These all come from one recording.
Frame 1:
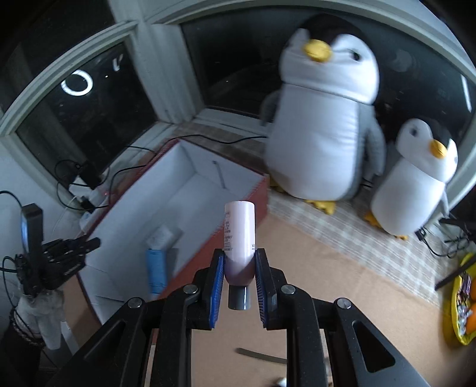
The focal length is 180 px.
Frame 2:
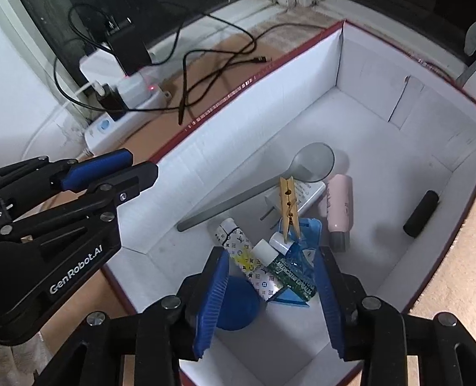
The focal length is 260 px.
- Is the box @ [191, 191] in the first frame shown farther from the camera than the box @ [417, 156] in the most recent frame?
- Yes.
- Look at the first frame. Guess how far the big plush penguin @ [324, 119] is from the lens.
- 185 millimeters.
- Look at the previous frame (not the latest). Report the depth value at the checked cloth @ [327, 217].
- 291 millimeters.
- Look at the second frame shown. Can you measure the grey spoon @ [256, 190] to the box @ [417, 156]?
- 183 millimeters.
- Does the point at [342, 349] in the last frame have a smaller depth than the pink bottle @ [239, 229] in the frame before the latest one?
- Yes.
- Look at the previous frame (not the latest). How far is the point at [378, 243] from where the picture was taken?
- 247 millimeters.
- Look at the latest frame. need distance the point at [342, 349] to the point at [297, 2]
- 525 millimeters.
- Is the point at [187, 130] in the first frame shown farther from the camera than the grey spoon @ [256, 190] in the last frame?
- Yes.
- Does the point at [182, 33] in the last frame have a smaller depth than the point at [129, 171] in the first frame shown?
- Yes.
